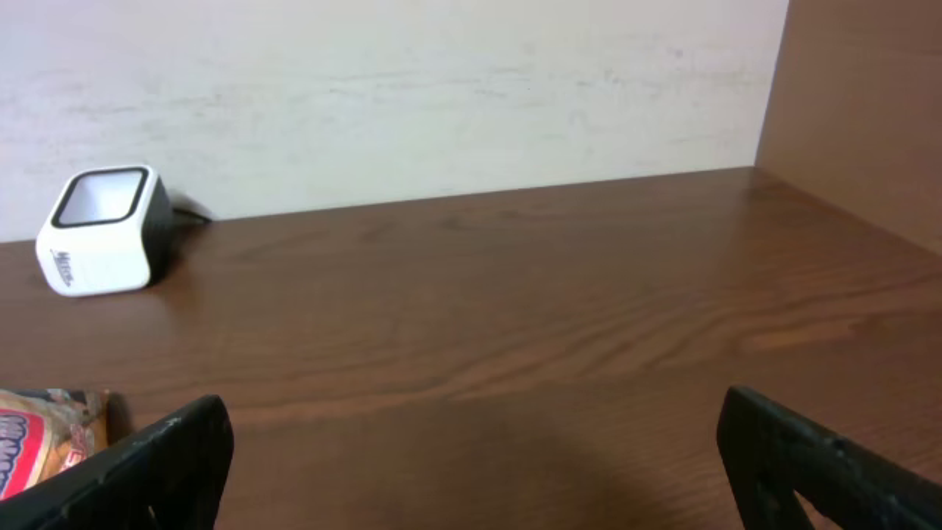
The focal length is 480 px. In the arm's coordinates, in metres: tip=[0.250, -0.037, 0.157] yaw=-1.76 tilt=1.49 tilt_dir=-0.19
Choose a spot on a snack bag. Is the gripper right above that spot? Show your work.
Snack bag: at (53, 429)
Going straight down, the gripper lands: below the image
Error right in the image ≈ -0.223 m
Error up in the image ≈ 0.108 m
Image right, in the arm's axes = (cos(yaw), sin(yaw)) = (cos(-1.76), sin(-1.76)) = (-0.188, -0.982)
Image up, in the arm's axes = (-sin(yaw), cos(yaw)) = (0.982, -0.188)
Move = error right × image right + error up × image up = -0.223 × (-0.188, -0.982) + 0.108 × (0.982, -0.188) = (0.148, 0.199) m
Goal = tip + move = (0.250, -0.037) + (0.148, 0.199) = (0.398, 0.162) m
Distance to move = √(0.148² + 0.199²) = 0.248 m
Lined up (within 0.02 m)? 0.248 ≥ 0.02, so no
